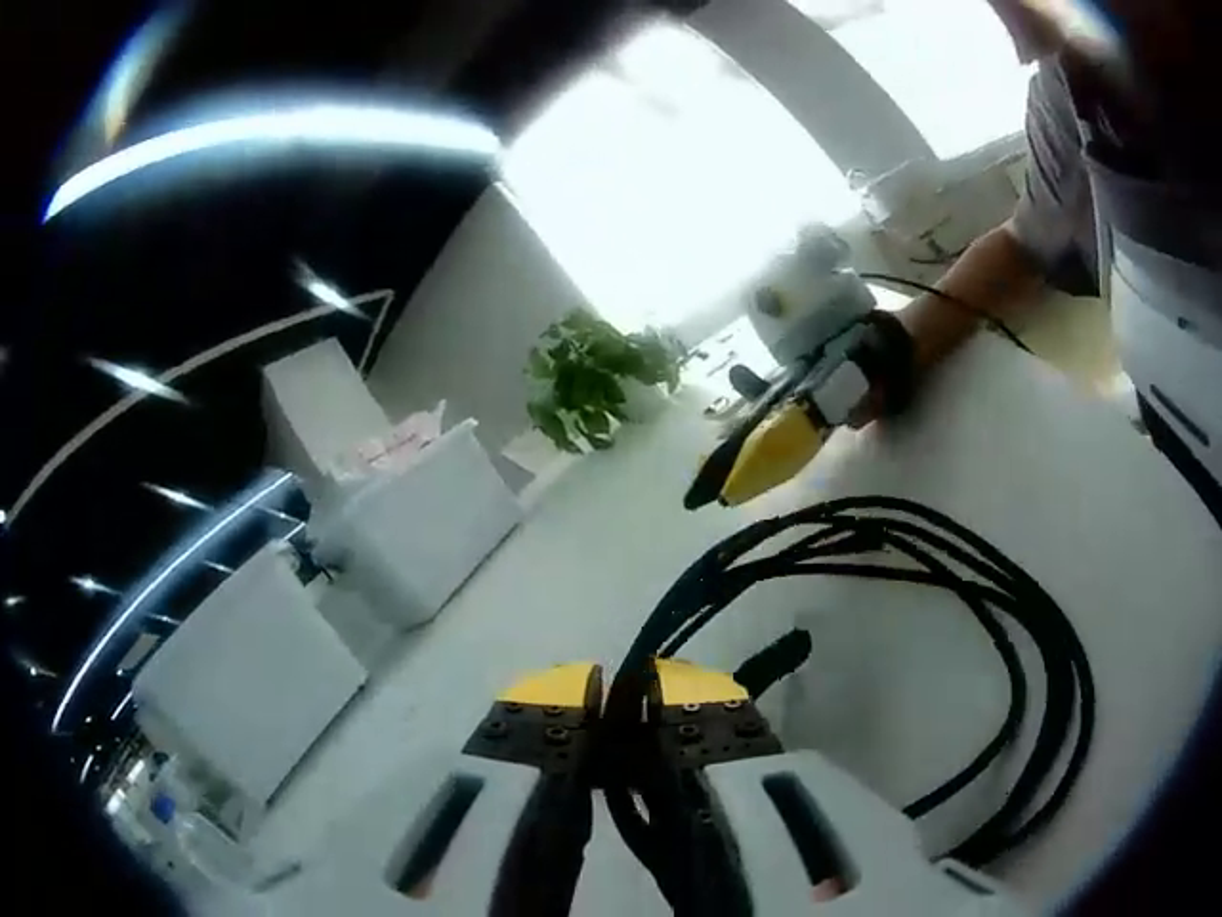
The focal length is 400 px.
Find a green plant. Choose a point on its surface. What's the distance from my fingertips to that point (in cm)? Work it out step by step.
Where the fingertips would meet: pixel (617, 621), depth ~ 12.4 cm
Green plant: pixel (579, 363), depth ~ 89.9 cm
Forward = object depth - fingertip depth = 89.9 - 12.4 = 77.5 cm
Right of the fingertips ~ -10.3 cm
Down from the fingertips ~ -28.4 cm
Total distance = sqrt(forward**2 + right**2 + down**2) = sqrt(77.5**2 + (-10.3)**2 + (-28.4)**2) = 83.2 cm
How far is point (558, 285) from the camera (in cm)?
251.2
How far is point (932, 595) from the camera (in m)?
0.118
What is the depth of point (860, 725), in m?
0.098
